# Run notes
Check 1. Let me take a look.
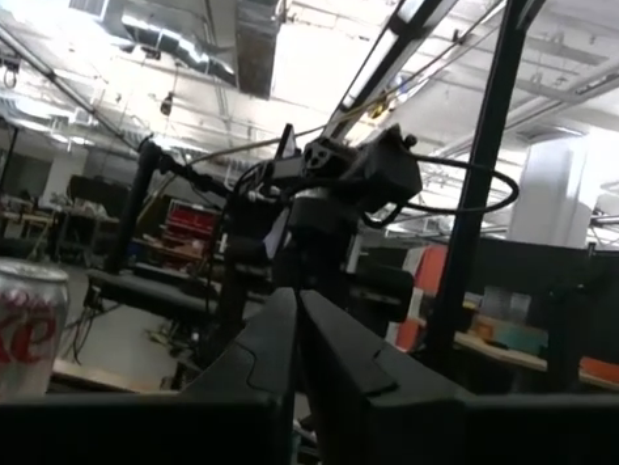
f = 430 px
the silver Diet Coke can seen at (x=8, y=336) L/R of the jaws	Left.
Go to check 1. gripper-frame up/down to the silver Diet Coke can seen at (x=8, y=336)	Down: 8.9 cm.
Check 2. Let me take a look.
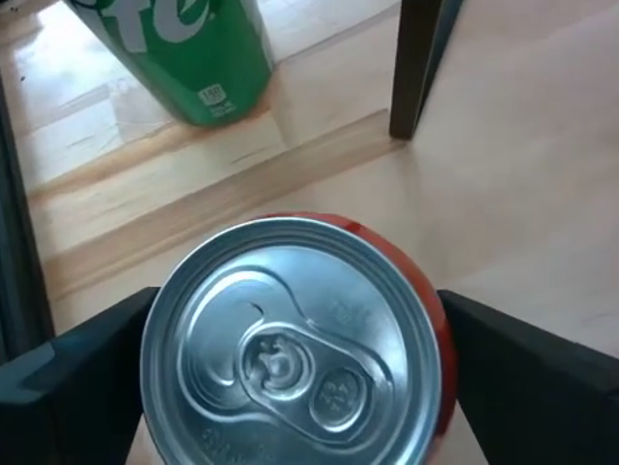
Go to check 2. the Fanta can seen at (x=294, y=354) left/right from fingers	Left: 0.4 cm.
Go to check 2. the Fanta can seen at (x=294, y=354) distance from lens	7.9 cm.
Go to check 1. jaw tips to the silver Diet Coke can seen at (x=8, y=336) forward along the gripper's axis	11.9 cm.
